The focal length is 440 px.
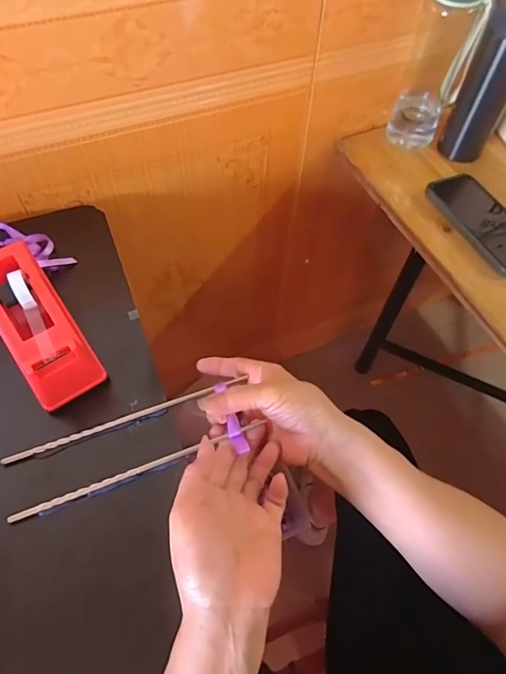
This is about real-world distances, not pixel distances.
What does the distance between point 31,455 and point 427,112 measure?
677 millimetres

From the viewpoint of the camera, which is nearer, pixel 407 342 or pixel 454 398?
pixel 454 398

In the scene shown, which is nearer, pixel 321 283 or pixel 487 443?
pixel 321 283

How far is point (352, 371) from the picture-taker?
1.289m

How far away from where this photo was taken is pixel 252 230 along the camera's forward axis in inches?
30.01

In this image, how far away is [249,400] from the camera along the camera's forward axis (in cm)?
35.9

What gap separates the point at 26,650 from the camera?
32.2cm

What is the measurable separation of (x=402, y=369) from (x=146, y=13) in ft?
3.574

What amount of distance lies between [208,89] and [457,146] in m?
0.369

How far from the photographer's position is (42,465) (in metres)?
0.376

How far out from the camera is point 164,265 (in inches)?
29.04

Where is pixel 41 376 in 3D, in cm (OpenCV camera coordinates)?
(-17.2, 3.2, 35.5)

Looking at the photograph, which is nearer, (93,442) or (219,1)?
(93,442)

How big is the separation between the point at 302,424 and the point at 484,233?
0.633 meters

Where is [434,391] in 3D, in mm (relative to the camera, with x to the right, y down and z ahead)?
(526, 158, 1272)

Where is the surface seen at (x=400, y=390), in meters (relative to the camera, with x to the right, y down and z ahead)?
(0.436, 0.159, 1.299)

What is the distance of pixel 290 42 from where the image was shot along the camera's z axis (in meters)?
0.515

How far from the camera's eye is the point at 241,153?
2.000 ft

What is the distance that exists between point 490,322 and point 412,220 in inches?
6.54

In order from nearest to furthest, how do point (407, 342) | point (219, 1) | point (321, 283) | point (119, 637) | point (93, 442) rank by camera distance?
point (119, 637), point (93, 442), point (219, 1), point (321, 283), point (407, 342)

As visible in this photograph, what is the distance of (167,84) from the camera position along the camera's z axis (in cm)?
49.0

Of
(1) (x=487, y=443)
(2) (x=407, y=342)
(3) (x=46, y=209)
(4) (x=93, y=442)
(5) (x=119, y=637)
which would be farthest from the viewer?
(2) (x=407, y=342)

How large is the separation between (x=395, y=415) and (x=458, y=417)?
17.2 cm
